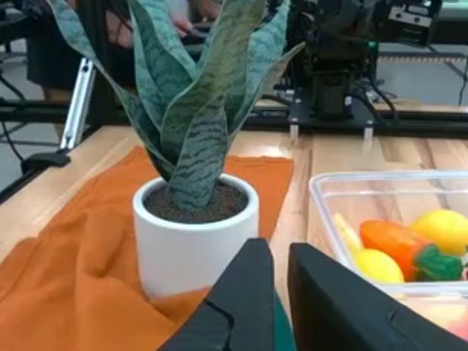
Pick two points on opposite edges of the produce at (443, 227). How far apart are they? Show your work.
Actual span ≈ 3.9 cm
Opposite edges: (426, 214), (467, 244)
Apparent span = sqrt((467 - 426)^2 + (244 - 214)^2) = 51 px
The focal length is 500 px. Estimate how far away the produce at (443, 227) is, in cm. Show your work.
Distance = focal length * actual span / apparent span = 500 * 3.9 / 51 = 38.2 cm
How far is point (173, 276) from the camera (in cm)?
35.3
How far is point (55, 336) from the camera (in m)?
0.339
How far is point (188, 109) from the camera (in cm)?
30.4
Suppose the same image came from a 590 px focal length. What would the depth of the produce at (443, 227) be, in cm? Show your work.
Distance = focal length * actual span / apparent span = 590 * 3.9 / 51 = 45.1 cm
